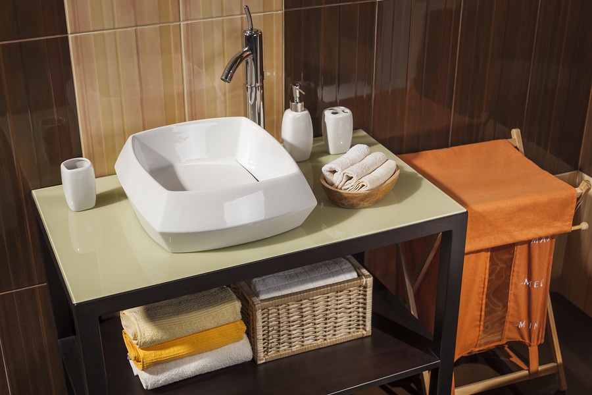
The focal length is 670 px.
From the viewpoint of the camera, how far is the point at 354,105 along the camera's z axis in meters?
1.90

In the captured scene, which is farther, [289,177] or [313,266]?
[313,266]

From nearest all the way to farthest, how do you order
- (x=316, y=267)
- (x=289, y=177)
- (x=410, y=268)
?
(x=289, y=177)
(x=316, y=267)
(x=410, y=268)

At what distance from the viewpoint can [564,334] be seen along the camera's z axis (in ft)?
7.84

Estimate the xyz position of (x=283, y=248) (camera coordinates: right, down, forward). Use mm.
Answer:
(-25, 105, 1384)

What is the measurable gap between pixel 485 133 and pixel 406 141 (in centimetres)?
28

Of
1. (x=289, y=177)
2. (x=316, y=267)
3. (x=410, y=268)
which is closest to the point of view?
(x=289, y=177)

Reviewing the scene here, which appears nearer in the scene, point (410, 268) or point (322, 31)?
point (322, 31)

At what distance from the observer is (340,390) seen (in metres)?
1.56

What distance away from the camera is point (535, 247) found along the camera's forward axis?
6.27ft

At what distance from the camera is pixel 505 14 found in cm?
195

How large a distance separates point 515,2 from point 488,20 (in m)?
0.09

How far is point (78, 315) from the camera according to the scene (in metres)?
1.22

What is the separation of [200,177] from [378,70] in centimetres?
62

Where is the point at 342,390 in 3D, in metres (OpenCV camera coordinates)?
(0.11, 0.45, 1.57)

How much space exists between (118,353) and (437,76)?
1170 mm

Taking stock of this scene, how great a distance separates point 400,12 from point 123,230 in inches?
37.4

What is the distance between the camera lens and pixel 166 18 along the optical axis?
1.59m

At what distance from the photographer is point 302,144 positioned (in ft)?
5.61

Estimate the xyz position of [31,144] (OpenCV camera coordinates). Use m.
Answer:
(-0.63, -0.13, 1.59)

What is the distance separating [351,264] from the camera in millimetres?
1685

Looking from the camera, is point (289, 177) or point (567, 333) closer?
point (289, 177)

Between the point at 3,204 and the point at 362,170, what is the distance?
0.87 meters
